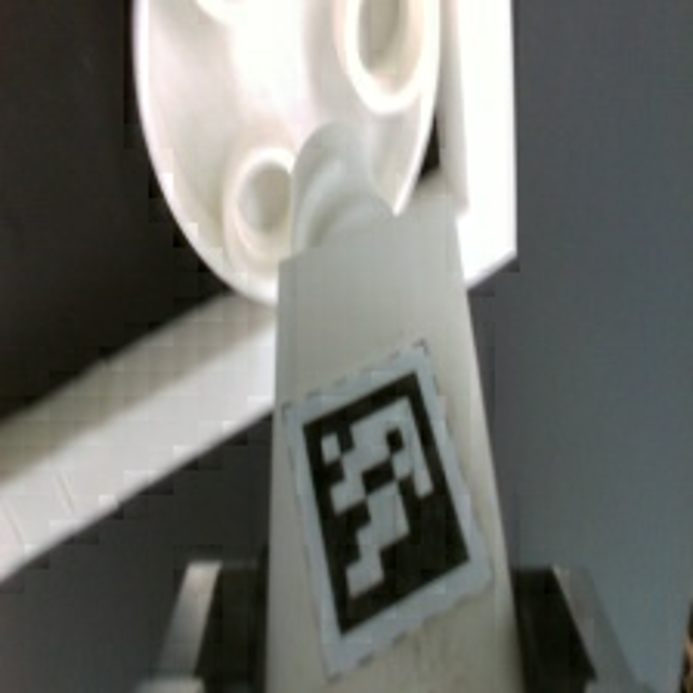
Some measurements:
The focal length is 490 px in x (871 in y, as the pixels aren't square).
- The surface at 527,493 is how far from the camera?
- 0.298 m
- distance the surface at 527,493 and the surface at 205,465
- 0.189 m
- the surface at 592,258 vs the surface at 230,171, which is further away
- The surface at 592,258
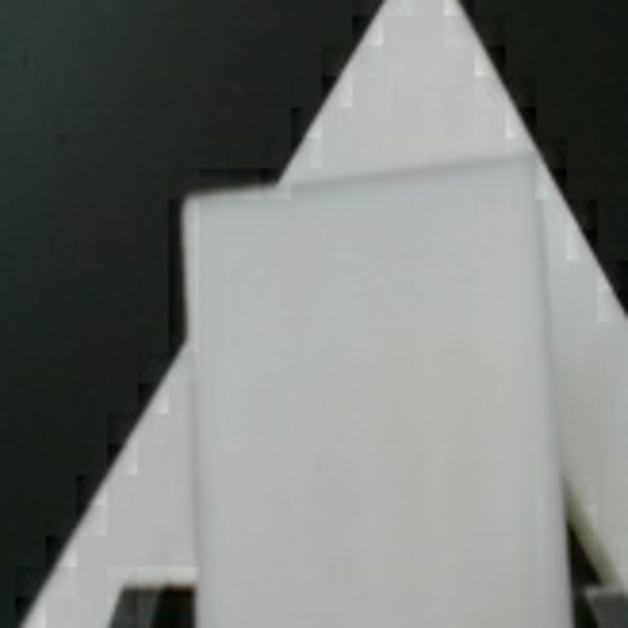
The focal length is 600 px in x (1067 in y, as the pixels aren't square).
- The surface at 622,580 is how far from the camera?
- 0.119 m
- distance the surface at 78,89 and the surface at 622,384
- 0.129 m
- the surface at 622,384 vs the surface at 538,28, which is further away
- The surface at 538,28
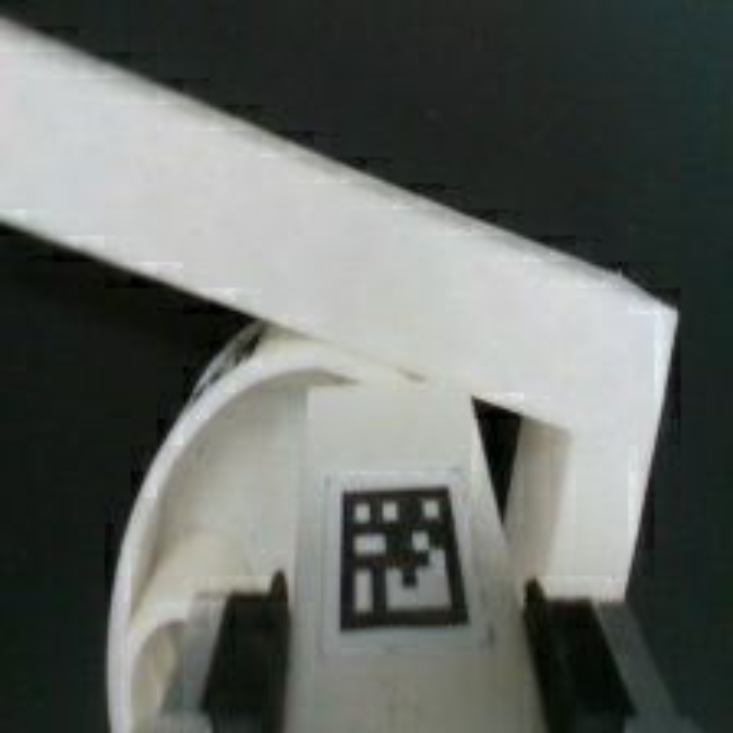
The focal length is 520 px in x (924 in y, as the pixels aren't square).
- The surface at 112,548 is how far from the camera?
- 0.151 m
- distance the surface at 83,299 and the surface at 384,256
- 0.085 m
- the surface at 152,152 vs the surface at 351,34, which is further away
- The surface at 351,34
